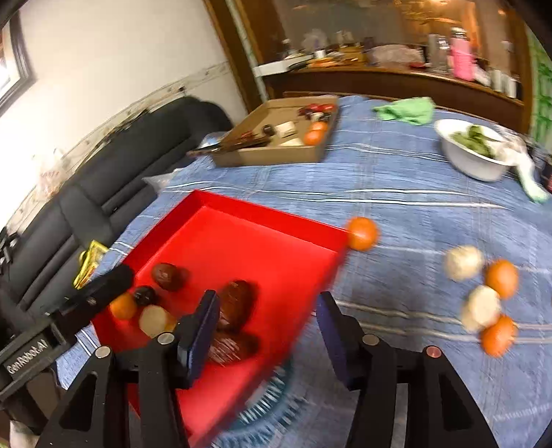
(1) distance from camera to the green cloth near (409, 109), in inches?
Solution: Around 15.4 in.
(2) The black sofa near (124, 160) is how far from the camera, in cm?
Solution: 90.0 cm, roughly.
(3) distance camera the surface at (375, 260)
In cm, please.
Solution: Approximately 19.7 cm.
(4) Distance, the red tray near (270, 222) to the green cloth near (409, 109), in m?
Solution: That's roughly 0.426 m.
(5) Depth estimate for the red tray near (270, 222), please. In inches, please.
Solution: Somewhere near 9.9 in.
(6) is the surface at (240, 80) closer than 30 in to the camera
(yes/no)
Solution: No
